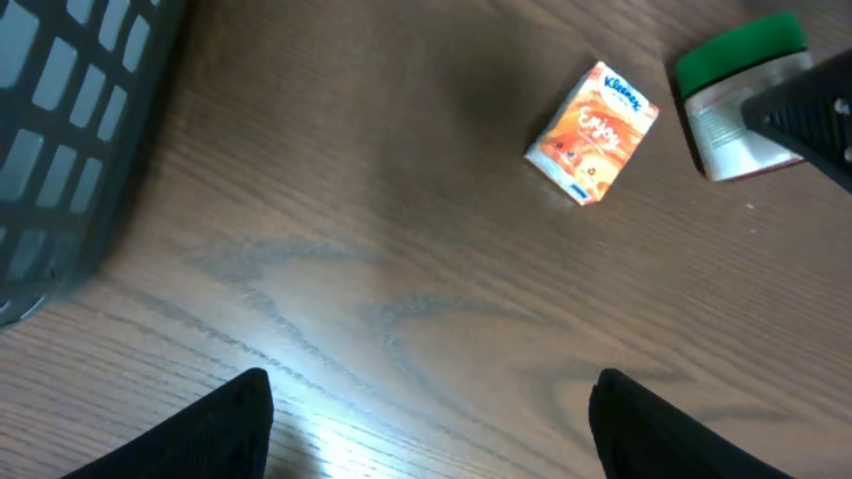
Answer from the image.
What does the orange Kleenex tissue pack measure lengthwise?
7.5 centimeters.
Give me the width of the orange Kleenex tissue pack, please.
5.2 centimeters.
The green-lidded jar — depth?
25.1 centimeters.
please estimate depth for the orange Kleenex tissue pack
25.6 centimeters.
